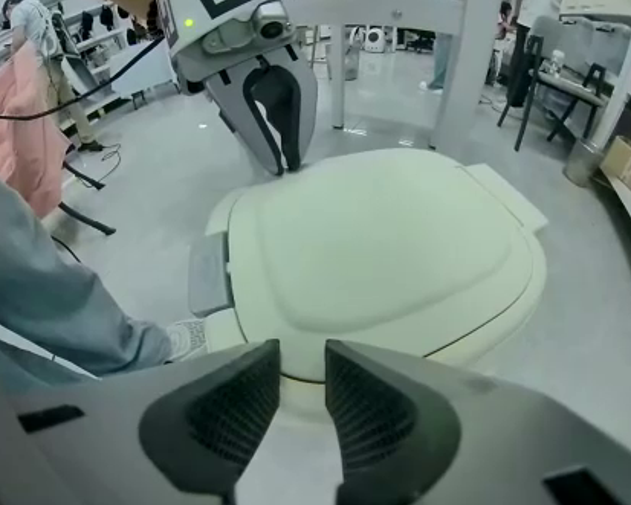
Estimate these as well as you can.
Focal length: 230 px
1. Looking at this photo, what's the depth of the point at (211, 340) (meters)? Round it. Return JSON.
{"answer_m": 0.13}
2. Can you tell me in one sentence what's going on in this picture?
A robot's gripper is in front of a pale toilet with its lid down, with a second gripper reaching in from above and people and chairs around a bright workspace.
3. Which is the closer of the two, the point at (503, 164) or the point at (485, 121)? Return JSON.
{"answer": "point at (503, 164)"}
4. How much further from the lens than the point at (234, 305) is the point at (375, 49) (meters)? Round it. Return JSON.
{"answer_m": 2.75}
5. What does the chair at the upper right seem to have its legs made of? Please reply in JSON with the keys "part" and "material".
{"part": "chair legs", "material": "dark metal or plastic, hard to tell which"}
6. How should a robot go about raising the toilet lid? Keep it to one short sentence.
Grip or hook the lid's free front edge and swing it up gently towards its hinge.
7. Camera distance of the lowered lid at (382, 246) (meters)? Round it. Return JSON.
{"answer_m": 0.15}
